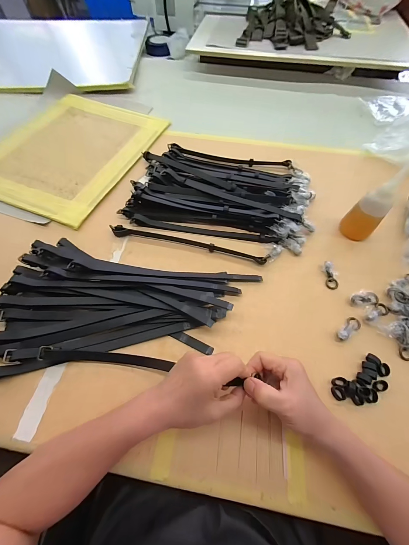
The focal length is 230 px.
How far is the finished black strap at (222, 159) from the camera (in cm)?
63.8
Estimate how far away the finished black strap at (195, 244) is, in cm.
48.8
